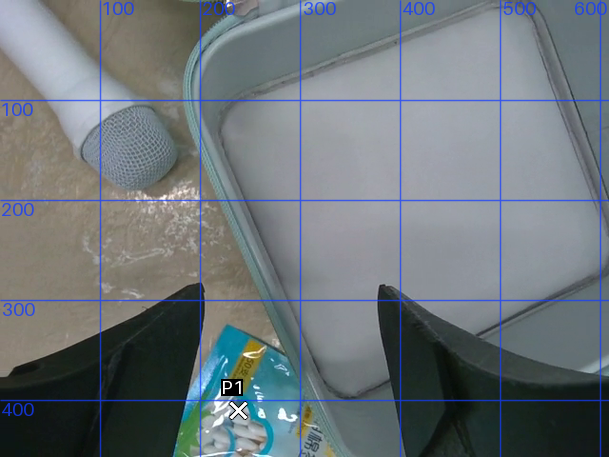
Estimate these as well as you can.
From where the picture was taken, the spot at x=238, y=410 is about 22.8 cm away.
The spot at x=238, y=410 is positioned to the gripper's left.
